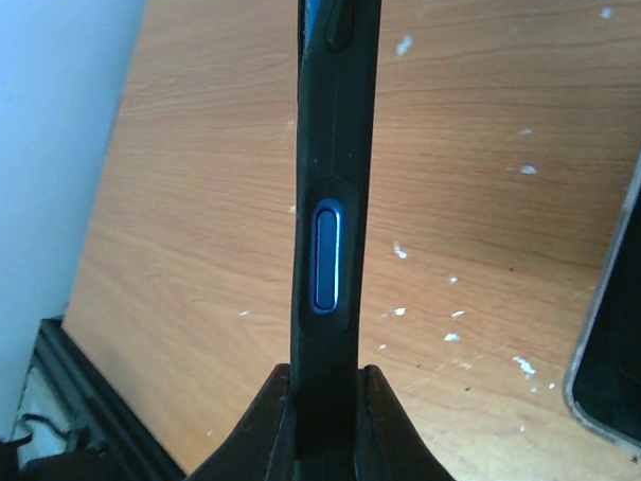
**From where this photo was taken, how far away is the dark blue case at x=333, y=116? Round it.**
roughly 6 cm

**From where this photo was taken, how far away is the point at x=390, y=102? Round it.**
roughly 24 cm

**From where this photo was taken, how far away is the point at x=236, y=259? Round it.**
roughly 31 cm

